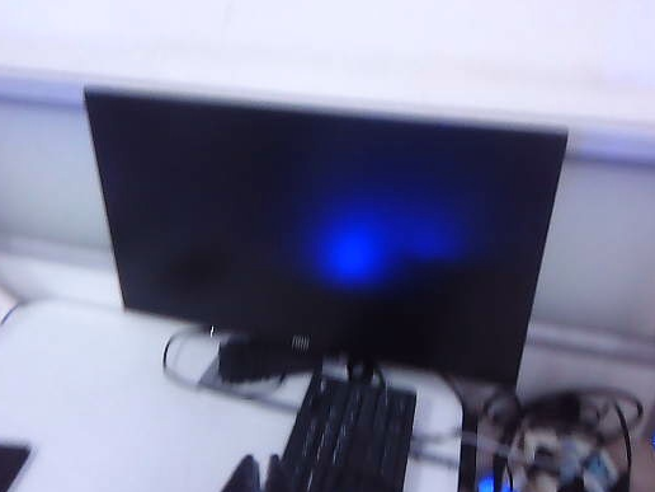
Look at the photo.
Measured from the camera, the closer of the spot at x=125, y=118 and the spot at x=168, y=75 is the spot at x=125, y=118.
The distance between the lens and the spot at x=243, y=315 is 77cm.
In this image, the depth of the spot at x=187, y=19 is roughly 75cm.
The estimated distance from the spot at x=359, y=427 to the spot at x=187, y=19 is 57cm.
